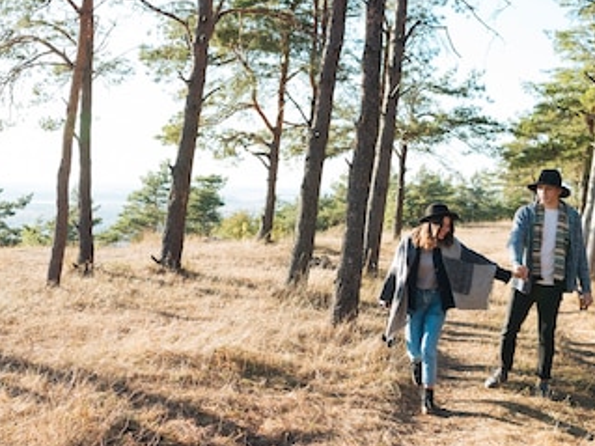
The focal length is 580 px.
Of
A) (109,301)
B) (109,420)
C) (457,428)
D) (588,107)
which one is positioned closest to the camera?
(109,420)

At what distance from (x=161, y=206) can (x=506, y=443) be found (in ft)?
145

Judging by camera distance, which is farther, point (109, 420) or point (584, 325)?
point (584, 325)

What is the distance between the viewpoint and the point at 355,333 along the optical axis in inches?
290

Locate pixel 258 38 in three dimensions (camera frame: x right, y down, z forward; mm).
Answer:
(-1136, -5207, 15925)

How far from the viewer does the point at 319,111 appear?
32.4 feet

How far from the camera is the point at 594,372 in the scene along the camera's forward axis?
711 centimetres

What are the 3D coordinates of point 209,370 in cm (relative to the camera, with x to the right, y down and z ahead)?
(-87, 142, 563)

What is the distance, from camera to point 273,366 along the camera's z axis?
597 cm

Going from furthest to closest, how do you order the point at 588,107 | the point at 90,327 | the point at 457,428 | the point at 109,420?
the point at 588,107
the point at 90,327
the point at 457,428
the point at 109,420

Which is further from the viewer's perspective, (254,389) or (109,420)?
(254,389)

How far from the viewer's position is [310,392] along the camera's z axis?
5476 mm

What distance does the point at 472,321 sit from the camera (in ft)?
31.7

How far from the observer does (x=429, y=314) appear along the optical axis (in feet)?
18.9

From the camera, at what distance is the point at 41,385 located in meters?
4.94

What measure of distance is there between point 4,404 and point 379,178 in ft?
29.3

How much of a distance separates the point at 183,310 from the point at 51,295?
243 centimetres

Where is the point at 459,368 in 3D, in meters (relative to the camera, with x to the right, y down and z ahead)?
(1.83, 1.66, 7.01)

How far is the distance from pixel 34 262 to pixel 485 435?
12530 millimetres

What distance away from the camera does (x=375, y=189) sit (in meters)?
12.1

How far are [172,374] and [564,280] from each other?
393cm

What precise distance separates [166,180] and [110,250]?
28.1 metres

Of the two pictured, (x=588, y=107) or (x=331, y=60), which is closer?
(x=331, y=60)
